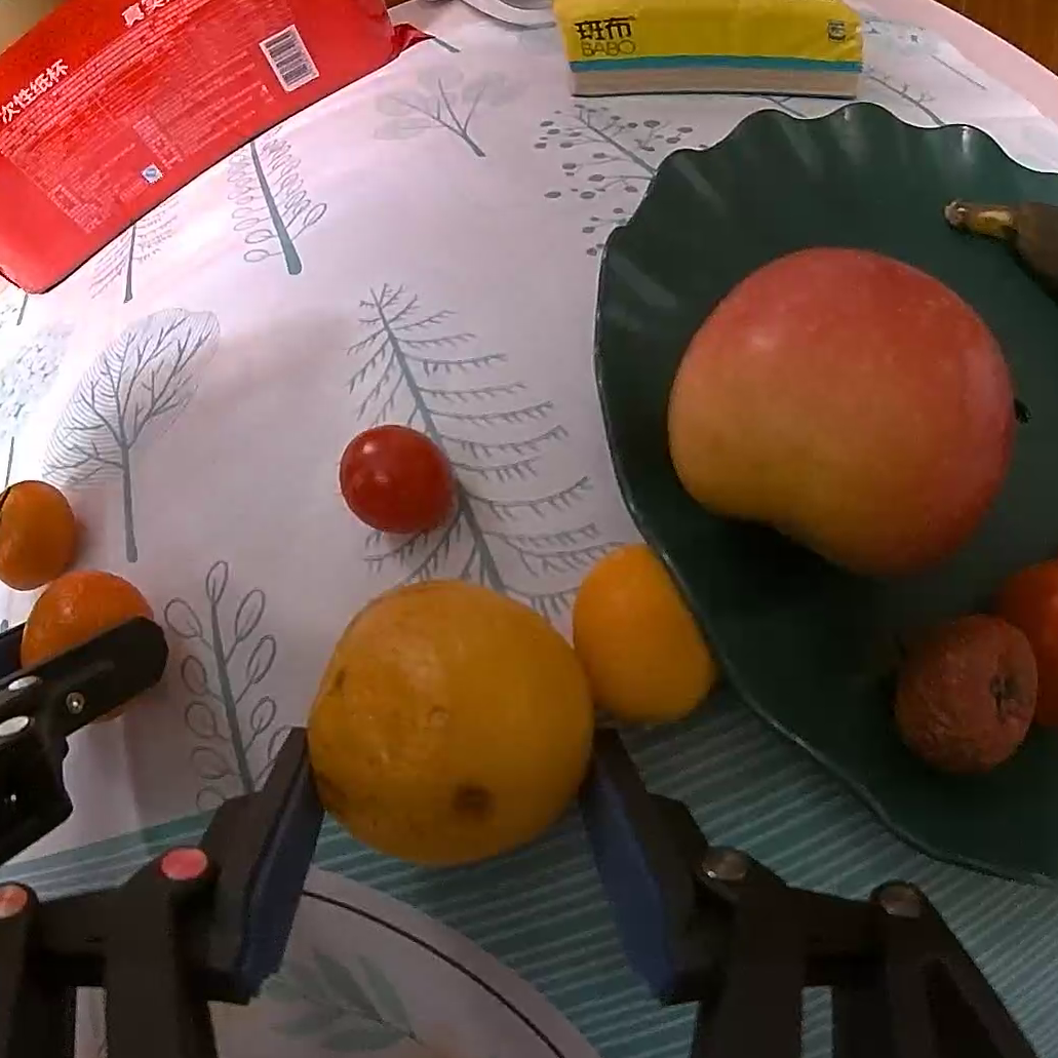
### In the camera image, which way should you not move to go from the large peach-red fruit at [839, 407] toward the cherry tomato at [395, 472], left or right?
Right

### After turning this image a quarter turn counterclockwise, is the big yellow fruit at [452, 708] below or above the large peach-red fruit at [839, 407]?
Below

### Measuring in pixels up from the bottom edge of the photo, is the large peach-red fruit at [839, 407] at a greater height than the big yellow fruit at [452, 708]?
Yes

